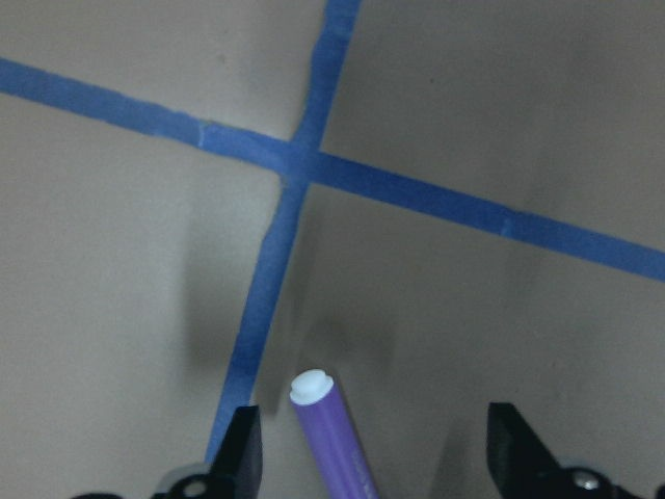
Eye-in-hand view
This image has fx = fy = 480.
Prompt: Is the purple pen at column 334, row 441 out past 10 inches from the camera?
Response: no

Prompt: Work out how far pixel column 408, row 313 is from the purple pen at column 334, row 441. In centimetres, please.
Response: 5 centimetres

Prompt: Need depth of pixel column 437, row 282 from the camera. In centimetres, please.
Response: 16 centimetres

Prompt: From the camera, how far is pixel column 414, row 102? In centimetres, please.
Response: 15 centimetres

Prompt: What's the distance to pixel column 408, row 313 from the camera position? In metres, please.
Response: 0.17 metres

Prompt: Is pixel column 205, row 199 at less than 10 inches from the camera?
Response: yes

